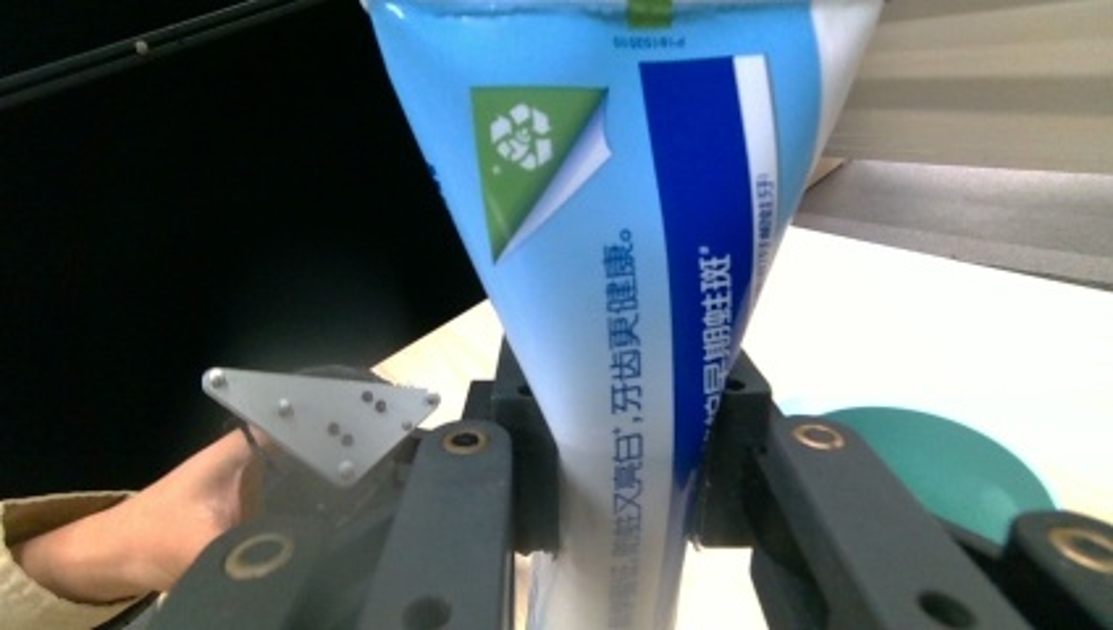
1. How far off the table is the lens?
10.9in
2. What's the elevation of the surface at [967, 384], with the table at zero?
0.0in
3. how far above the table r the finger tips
8.4in
